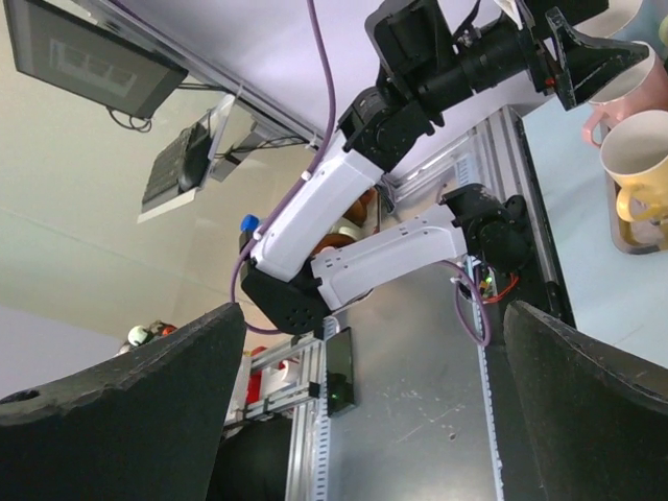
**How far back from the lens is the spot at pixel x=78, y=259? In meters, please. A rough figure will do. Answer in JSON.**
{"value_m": 1.42}

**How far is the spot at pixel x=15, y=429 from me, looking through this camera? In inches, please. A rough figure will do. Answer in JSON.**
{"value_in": 2}

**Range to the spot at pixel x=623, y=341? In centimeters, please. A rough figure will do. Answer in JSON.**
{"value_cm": 48}

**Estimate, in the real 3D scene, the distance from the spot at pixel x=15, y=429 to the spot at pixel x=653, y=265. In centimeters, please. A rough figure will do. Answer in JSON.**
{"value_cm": 59}

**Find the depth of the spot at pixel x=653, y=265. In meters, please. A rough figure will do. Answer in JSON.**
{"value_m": 0.48}

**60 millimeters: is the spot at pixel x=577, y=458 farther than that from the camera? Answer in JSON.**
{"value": true}

